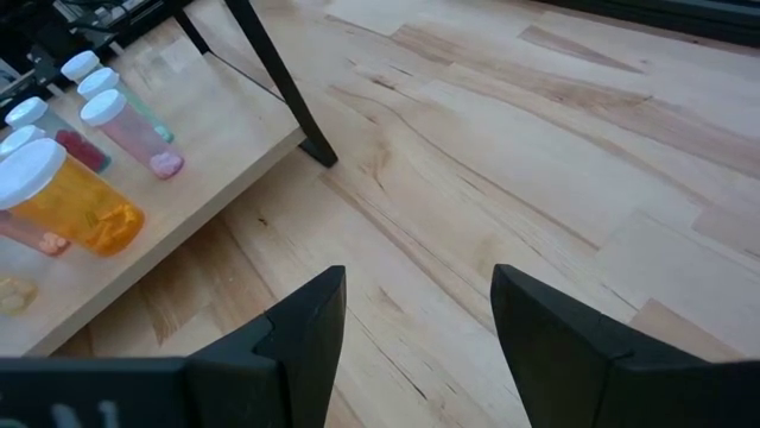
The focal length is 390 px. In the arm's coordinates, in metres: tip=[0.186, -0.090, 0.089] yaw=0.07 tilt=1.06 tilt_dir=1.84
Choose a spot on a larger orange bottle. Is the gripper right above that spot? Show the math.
Larger orange bottle: pixel (65, 195)
Spot straight below the gripper: (472, 379)
Offset right in the picture: about -0.196 m
Offset up in the picture: about 0.087 m
Picture right, in the arm's axes = (cos(yaw), sin(yaw)) = (cos(0.07), sin(0.07)) = (0.998, 0.070)
Picture up, in the arm's axes = (-sin(yaw), cos(yaw)) = (-0.070, 0.998)
Move = offset right * picture right + offset up * picture up = -0.196 * (0.998, 0.070) + 0.087 * (-0.070, 0.998) = (-0.202, 0.073) m
Target = tip + move = (0.186, -0.090) + (-0.202, 0.073) = (-0.016, -0.017) m
Length of the move = sqrt((-0.202)^2 + 0.073^2) = 0.215 m
Lined up (within 0.02 m)? 0.215 >= 0.02, so no
